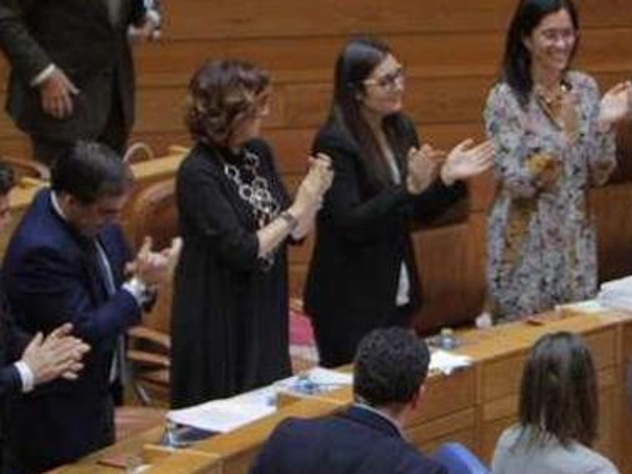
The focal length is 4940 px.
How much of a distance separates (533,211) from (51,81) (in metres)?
1.73

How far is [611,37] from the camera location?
1749 cm

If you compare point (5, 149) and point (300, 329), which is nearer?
point (300, 329)

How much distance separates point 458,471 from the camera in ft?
32.6

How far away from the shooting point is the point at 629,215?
14717mm

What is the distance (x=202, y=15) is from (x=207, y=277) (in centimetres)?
551

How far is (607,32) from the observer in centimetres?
1747

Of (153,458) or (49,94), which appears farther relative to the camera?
(49,94)

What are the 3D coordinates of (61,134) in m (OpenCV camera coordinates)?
(-0.74, -0.30, 14.44)

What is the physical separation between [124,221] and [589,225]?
5.14ft

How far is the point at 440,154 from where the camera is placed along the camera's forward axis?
1234 cm

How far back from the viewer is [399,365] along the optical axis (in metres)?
9.09

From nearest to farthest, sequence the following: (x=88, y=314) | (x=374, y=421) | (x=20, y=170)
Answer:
1. (x=374, y=421)
2. (x=88, y=314)
3. (x=20, y=170)

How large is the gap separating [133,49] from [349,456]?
774 centimetres

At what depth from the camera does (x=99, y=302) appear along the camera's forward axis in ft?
36.6

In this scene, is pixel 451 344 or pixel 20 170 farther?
pixel 20 170

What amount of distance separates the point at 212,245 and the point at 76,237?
51 cm

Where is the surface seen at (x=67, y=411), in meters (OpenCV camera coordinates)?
(-0.56, 0.39, 11.15)

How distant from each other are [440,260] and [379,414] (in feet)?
12.9

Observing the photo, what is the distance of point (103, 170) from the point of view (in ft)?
35.4

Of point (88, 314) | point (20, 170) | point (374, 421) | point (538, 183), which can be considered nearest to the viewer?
point (374, 421)

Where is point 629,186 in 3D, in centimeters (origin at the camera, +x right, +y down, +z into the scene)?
(93, -15, 1470)

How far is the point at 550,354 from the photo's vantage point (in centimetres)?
931
